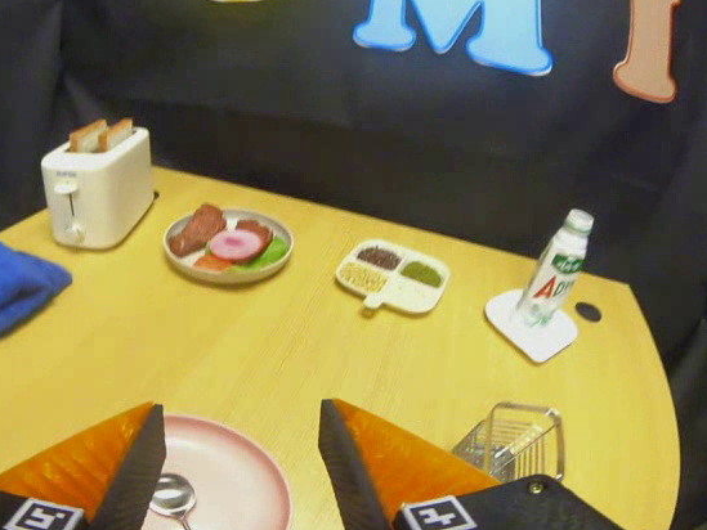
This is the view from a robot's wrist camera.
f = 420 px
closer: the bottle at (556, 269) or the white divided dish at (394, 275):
The bottle.
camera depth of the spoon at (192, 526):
0.245 meters.
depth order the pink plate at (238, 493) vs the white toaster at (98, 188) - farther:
The white toaster.
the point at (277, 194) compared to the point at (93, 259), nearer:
The point at (93, 259).
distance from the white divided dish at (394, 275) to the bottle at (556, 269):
0.234 meters.
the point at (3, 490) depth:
0.053 meters.
